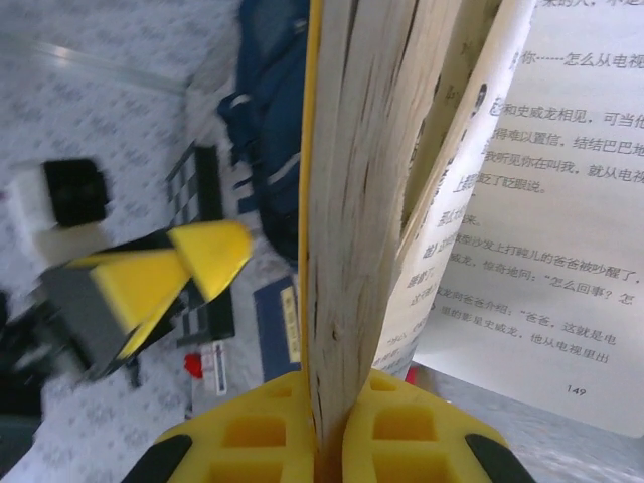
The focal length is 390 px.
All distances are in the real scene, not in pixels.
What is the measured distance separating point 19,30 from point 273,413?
0.942 m

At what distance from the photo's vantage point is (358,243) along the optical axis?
0.062m

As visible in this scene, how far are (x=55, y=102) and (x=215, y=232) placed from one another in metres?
0.728

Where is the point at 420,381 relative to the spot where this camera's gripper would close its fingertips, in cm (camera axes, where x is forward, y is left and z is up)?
(25.0, -8.4, -8.7)

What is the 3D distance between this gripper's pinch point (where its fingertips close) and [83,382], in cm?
18.1

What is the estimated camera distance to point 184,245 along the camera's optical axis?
270 mm

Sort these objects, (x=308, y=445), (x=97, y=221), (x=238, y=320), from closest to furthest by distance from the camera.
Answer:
(x=308, y=445) → (x=97, y=221) → (x=238, y=320)

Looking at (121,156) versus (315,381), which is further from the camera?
(121,156)

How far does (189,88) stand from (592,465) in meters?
0.918

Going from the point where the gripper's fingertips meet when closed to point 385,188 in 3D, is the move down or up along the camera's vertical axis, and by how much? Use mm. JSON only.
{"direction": "up", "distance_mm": 44}

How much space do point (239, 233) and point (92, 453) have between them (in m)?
0.724

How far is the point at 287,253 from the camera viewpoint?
15.94 inches

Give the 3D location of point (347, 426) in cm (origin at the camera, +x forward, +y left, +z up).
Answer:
(6.6, -0.4, -3.1)

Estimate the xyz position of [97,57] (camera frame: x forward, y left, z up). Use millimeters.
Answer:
(798, 464, 378)

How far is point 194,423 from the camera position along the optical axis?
0.224 feet

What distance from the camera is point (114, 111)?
32.71 inches

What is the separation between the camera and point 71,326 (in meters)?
0.193

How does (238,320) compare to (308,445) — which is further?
(238,320)

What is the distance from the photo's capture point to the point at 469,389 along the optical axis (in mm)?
311

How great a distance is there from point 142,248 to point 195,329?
17.50 inches

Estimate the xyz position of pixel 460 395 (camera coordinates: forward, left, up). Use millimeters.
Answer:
(317, -111, -125)

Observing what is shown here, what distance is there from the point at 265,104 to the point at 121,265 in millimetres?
348

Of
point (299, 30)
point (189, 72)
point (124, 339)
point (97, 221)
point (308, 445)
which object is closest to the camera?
point (308, 445)

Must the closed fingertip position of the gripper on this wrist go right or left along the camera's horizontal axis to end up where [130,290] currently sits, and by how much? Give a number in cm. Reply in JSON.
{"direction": "left", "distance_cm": 9.2}

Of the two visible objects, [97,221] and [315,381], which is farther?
[97,221]

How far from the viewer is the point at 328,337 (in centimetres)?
6.5

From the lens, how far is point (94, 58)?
79.7 cm
